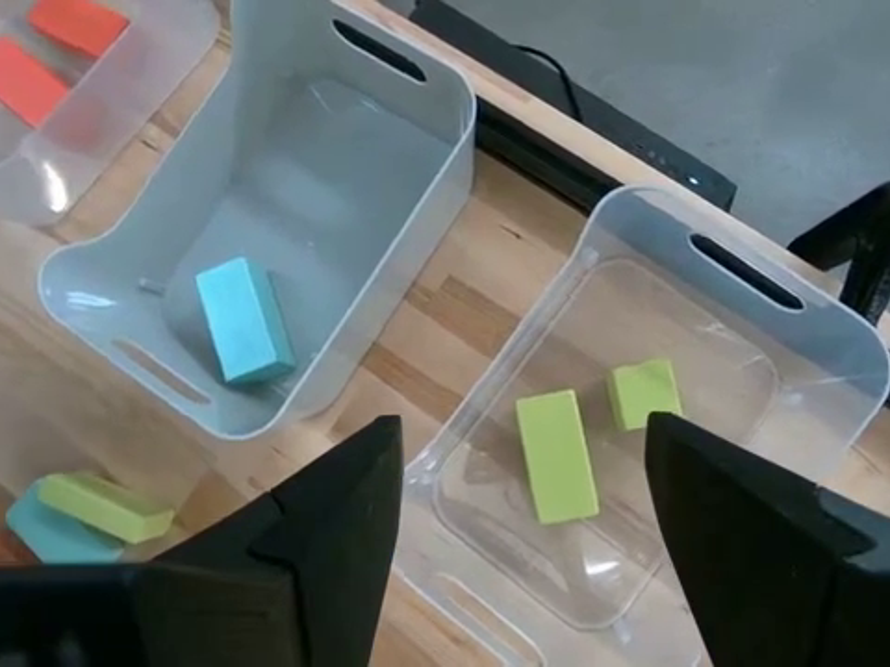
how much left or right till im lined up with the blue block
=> It comes to 0.132 m to the left.
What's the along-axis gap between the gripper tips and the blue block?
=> 0.201 m more.
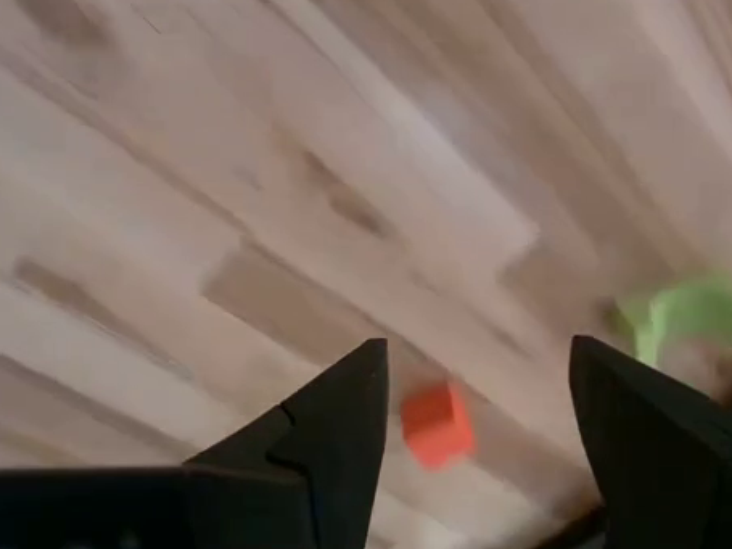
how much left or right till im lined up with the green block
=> It comes to 0.129 m to the right.
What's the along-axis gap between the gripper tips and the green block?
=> 0.166 m more.
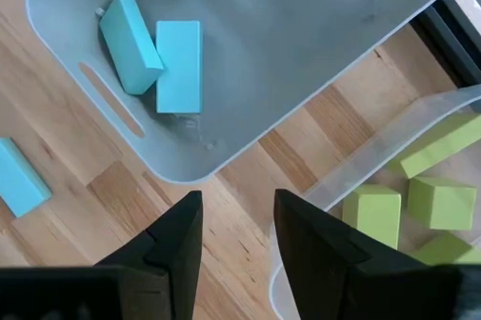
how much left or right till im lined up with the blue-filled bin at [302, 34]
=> It comes to 0.056 m to the right.
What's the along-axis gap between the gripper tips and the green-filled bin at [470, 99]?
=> 0.076 m more.
